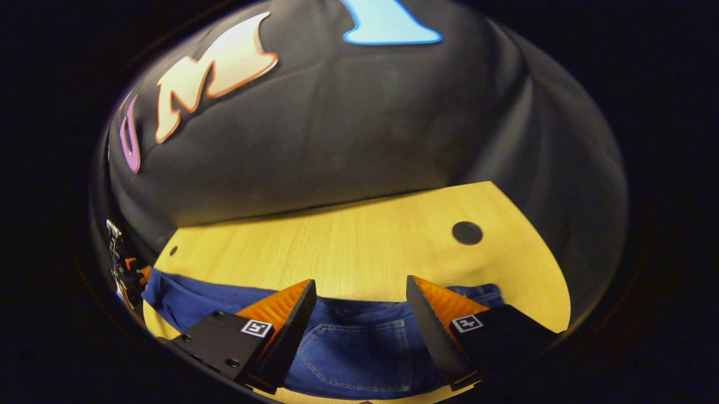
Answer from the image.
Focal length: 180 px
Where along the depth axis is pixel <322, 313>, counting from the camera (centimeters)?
I'd say 19cm.
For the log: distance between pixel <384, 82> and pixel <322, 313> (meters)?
I'd say 0.40m.
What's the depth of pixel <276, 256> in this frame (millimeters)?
That's 310mm.
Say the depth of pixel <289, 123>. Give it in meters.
Depth: 0.26m.
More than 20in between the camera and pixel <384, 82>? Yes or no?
No
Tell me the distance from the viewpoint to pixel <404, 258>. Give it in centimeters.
Close to 26cm.
